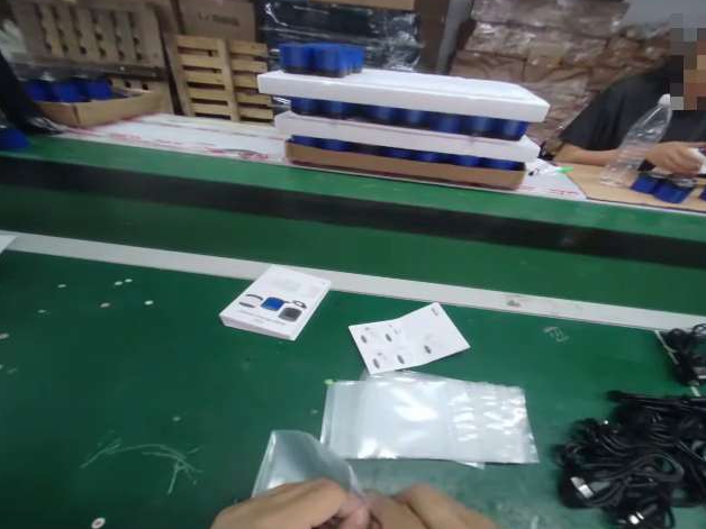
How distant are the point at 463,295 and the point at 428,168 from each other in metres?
0.462

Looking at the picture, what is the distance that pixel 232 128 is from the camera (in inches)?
39.21

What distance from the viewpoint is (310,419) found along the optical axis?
277 millimetres

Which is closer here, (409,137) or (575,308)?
(575,308)

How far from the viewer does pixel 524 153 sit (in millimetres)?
702

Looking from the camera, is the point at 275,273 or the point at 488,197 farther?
the point at 488,197

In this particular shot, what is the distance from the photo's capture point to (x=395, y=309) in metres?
0.382

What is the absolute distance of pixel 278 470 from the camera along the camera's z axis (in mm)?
240

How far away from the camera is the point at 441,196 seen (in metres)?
0.672

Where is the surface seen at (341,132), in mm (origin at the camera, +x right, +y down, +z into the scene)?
(-19, -344, 726)

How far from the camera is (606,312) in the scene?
15.30 inches

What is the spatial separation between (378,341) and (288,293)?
11.7 centimetres

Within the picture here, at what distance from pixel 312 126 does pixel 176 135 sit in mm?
363

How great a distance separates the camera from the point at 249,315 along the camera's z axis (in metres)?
0.351

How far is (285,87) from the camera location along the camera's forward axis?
26.45 inches

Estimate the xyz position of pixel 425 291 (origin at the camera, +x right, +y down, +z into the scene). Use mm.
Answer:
(86, 43, 407)

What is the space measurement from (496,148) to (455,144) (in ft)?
0.277

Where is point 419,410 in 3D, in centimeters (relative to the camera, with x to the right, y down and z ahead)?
(5.5, 16.0, 27.7)

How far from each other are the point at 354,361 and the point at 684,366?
0.331m

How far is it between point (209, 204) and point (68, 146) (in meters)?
0.384
